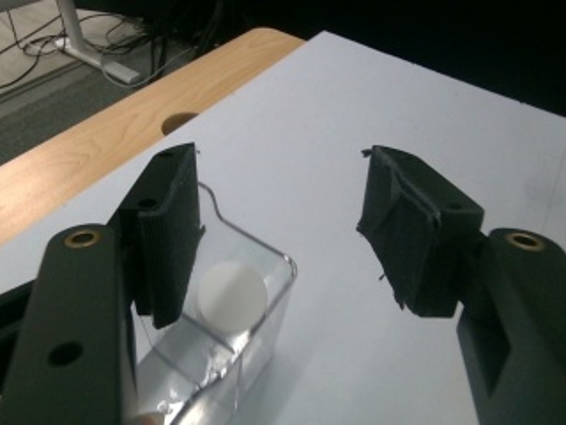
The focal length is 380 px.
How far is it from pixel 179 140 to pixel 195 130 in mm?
21

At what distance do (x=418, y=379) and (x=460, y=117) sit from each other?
279 millimetres

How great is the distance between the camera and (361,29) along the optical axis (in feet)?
3.67

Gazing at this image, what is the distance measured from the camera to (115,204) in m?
0.28

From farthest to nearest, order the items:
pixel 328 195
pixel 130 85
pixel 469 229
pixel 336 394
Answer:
pixel 130 85 → pixel 328 195 → pixel 336 394 → pixel 469 229

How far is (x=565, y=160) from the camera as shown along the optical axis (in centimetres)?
37.1

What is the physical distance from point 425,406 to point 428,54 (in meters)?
1.02

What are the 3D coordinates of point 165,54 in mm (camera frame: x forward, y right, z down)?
(1652, -522, -701)

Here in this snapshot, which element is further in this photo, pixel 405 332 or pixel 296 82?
pixel 296 82

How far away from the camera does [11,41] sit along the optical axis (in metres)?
1.65

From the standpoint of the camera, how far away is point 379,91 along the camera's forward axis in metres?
0.42

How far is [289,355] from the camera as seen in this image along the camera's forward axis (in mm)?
226

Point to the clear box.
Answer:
(257, 307)

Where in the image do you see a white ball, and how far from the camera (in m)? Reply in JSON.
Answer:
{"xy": [232, 296], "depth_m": 0.150}

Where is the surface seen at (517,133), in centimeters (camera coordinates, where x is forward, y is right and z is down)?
(39.2, 23.0, -7.8)

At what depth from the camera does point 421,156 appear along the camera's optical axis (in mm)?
355

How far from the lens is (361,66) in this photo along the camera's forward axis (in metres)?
0.45

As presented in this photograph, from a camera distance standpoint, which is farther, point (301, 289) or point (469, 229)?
point (301, 289)

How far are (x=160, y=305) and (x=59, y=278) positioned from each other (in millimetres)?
27
